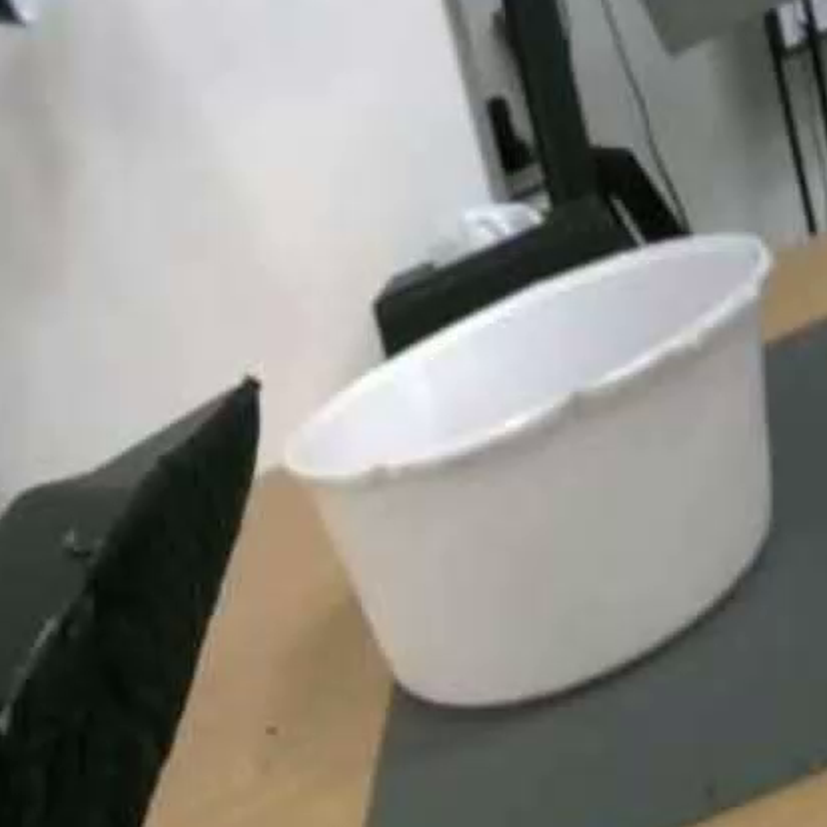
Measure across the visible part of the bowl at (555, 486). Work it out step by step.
True size: about 18.4 cm
Edge pixels: (354, 589), (763, 381)
Apparent size = sqrt((763 - 354)^2 + (589 - 381)^2) = 459 px
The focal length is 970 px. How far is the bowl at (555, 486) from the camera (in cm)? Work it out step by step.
Distance = focal length * true size / apparent size = 970 * 18.4 / 459 = 38.9 cm
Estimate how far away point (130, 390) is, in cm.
91.2
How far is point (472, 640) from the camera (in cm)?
38.7
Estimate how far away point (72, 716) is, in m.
0.085
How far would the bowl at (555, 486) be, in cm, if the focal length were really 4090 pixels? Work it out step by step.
Distance = focal length * true size / apparent size = 4090 * 18.4 / 459 = 164.0 cm
